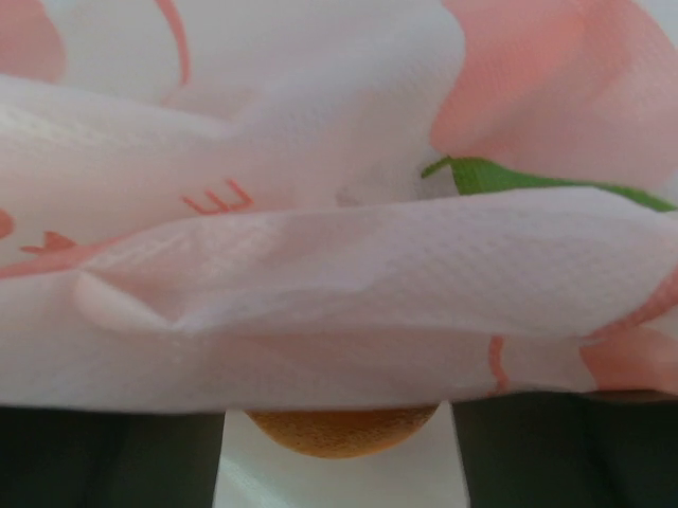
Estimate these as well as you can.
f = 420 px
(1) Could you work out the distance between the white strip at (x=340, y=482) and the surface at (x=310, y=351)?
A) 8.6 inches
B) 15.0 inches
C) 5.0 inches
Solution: C
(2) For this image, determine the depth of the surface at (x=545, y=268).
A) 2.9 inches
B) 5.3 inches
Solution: A
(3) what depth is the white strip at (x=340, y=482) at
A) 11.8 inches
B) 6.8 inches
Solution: B
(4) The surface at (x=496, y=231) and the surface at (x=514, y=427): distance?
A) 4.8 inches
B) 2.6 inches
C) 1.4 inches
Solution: C
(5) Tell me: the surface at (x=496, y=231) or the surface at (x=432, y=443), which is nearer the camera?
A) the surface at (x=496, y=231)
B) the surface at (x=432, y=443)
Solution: A
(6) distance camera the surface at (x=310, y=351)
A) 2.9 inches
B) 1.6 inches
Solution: A
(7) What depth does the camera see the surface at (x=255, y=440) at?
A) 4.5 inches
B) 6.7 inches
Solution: B
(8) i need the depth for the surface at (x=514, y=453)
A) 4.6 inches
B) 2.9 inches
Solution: B
